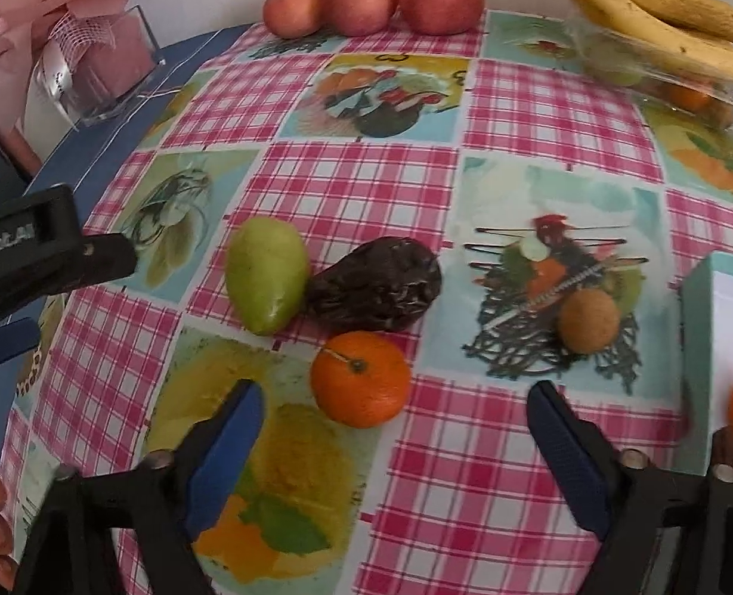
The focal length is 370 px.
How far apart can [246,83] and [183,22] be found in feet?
1.016

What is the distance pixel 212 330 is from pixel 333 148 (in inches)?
5.00

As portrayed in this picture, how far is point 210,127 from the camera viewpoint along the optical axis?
0.828 feet

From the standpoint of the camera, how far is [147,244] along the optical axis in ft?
0.697

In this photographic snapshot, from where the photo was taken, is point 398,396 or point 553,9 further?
point 553,9

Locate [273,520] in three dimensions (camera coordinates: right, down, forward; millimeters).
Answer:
(-40, 92, 128)

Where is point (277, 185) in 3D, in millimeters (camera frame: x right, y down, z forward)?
(-54, -66, 206)

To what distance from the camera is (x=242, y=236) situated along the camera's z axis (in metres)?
0.150

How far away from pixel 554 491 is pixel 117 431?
0.213 meters

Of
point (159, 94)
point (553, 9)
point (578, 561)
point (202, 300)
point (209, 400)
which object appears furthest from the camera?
point (159, 94)

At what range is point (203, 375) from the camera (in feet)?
0.534

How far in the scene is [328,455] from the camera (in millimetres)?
137

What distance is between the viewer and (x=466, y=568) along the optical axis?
107 mm

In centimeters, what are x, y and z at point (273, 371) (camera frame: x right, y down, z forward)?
(-4.2, 3.3, 15.7)

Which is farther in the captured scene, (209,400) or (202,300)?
(202,300)

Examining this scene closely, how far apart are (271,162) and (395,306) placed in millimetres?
141

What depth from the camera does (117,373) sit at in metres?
0.173

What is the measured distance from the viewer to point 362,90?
0.230m

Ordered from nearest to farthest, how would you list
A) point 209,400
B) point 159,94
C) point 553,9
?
point 209,400
point 553,9
point 159,94

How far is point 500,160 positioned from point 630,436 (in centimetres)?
15.3

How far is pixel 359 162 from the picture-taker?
200 mm

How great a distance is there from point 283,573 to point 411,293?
127 millimetres

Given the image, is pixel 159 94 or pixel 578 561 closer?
pixel 578 561
